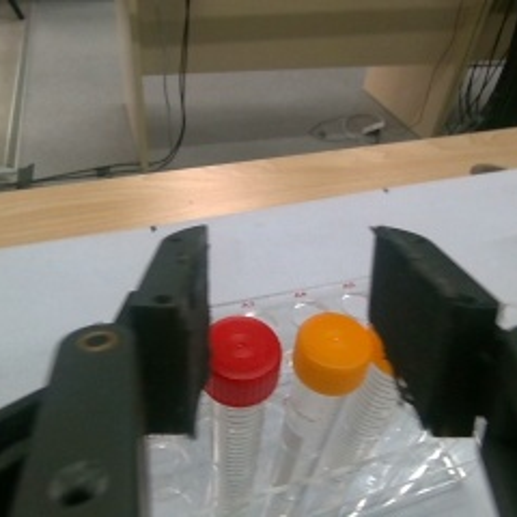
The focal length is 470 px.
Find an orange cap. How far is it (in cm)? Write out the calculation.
Location: (332, 345)
Endpoints: (319, 390), (344, 315)
Span in the image = √((344 - 319)² + (390 - 315)²) = 79 px
Actual span ≈ 2.1 cm
Distance from the camera = focal length × actual span / span in the image = 470 × 2.1 / 79 = 12.5 cm
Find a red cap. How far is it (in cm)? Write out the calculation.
Location: (244, 343)
Endpoints: (240, 406), (247, 316)
Span in the image = √((247 - 240)² + (406 - 316)²) = 90 px
Actual span ≈ 2.2 cm
Distance from the camera = focal length × actual span / span in the image = 470 × 2.2 / 90 = 11.5 cm
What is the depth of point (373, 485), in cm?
21.2
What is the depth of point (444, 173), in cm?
46.6
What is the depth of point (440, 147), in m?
0.505
